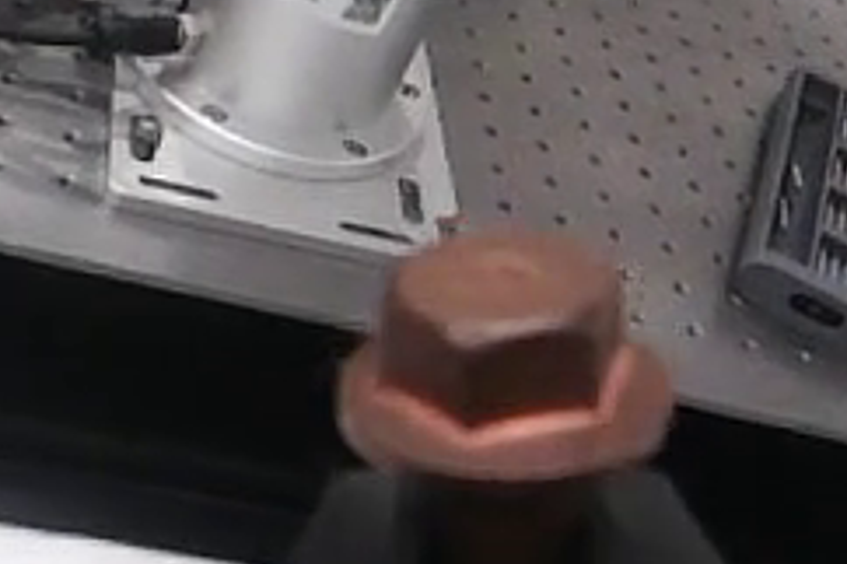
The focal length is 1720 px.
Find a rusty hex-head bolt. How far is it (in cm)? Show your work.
Location: (495, 376)
Endpoints: (351, 357), (656, 357)
Size in pixels = 656 - 351 = 305 px
Real size: about 1.9 cm
Depth = focal length * real size / size in pixels = 1720 * 1.9 / 305 = 10.7 cm
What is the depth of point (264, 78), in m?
0.616
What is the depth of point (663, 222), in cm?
72.2
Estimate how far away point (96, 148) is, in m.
0.609
